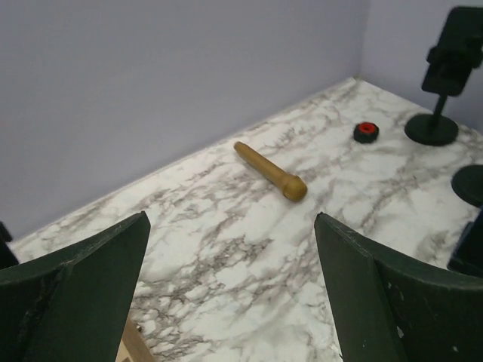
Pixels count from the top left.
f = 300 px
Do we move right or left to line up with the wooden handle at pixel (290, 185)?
right

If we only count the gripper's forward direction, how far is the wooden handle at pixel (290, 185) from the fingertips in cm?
29.3

